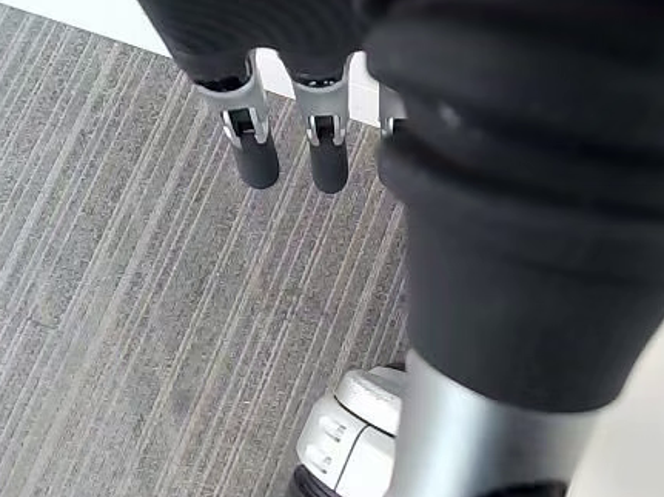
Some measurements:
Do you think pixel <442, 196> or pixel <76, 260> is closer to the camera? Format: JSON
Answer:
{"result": "pixel <442, 196>"}
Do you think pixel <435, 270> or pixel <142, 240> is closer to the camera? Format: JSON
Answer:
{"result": "pixel <435, 270>"}
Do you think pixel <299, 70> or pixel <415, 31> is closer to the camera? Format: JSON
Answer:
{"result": "pixel <415, 31>"}
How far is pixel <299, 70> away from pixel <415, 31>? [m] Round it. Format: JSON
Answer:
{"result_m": 0.07}
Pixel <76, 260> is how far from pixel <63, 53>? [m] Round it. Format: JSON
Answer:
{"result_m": 0.28}
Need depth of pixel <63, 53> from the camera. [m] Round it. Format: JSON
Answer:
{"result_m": 0.66}
